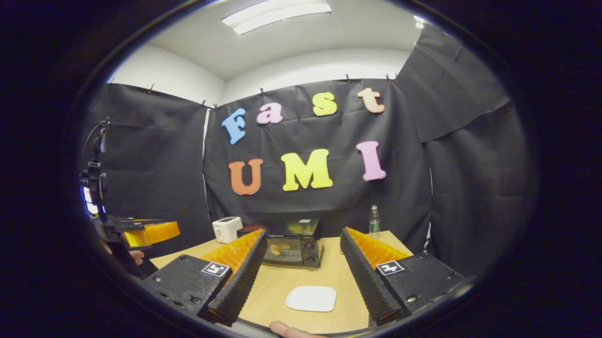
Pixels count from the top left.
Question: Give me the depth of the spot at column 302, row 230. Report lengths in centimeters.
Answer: roughly 55.3 centimeters

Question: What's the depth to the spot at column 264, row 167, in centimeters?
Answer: roughly 117.1 centimeters

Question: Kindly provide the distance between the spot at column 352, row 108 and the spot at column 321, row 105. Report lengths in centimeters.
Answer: roughly 25.8 centimeters

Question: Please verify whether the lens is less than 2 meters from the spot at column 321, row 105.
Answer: yes

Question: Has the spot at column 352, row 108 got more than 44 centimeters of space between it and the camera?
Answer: yes

